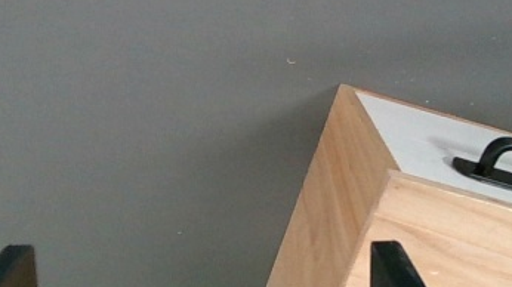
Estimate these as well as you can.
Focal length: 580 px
**Question:** How far sideways must you move the gripper to be aligned with the black bar handle near <497, 147>?
**Answer:** Right by 0.202 meters

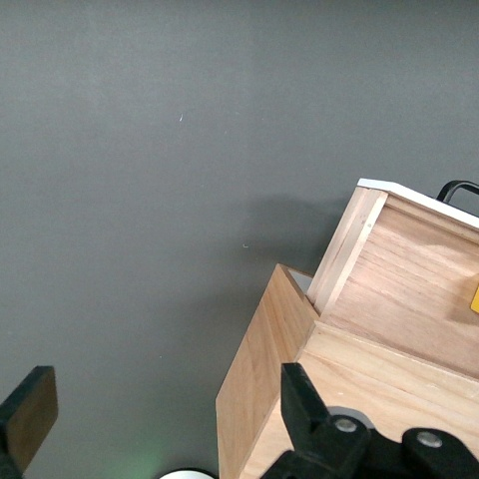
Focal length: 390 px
**Question:** How far sideways must you move the gripper to be aligned with the black bar handle near <452, 187>?
**Answer:** Right by 0.280 meters

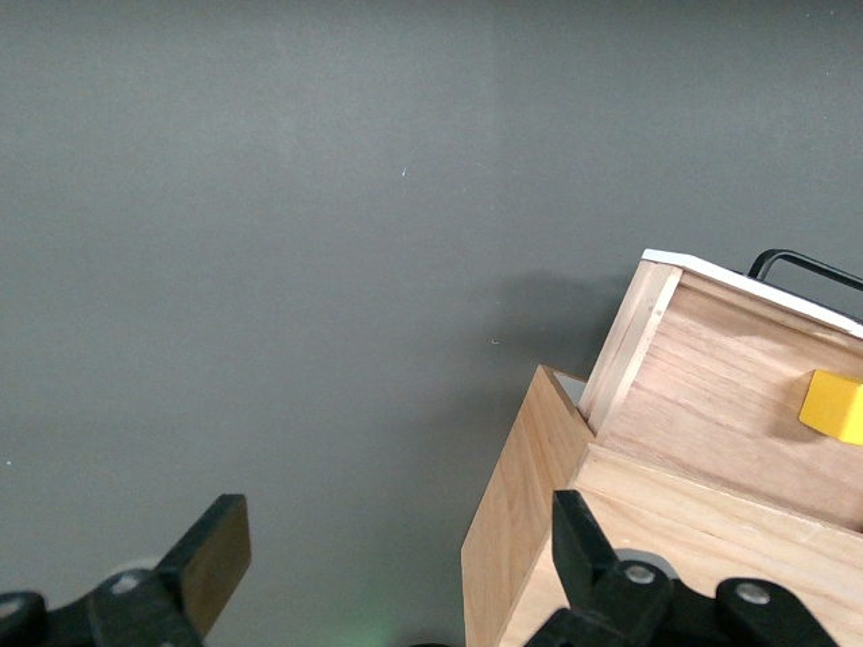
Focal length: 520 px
**Question:** How far sideways must you move the gripper to be aligned with the small yellow block near <831, 410>?
**Answer:** Right by 0.332 meters

